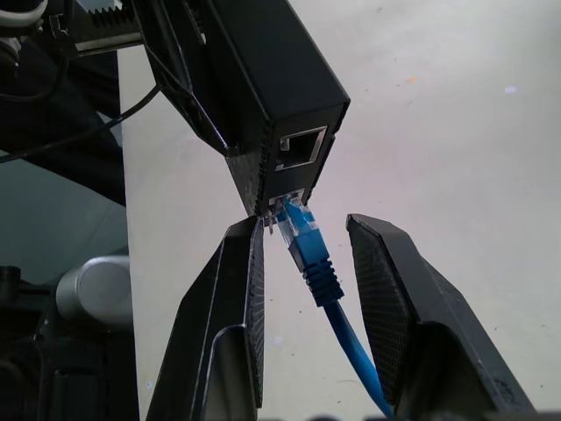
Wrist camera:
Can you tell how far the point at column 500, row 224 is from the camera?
Roughly 19.2 centimeters
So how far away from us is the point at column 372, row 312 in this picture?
Roughly 8.2 centimeters
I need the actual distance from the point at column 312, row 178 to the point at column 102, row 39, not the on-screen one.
Roughly 9.4 centimeters
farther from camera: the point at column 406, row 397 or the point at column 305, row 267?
The point at column 305, row 267
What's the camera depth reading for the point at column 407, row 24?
Roughly 28.5 centimeters
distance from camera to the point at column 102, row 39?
Roughly 12.4 centimeters
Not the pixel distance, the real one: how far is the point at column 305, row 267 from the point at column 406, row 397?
Roughly 4.0 centimeters
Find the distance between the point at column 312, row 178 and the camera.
Roughly 10.0 centimeters
